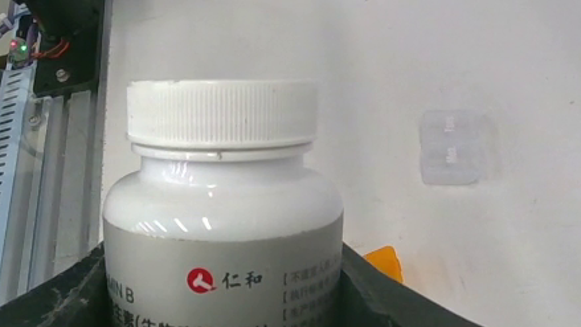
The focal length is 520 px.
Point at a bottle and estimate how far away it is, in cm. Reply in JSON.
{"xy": [223, 257], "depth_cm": 8.9}
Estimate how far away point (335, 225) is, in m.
0.103
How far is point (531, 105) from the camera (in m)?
0.413
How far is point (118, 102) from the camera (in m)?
0.507
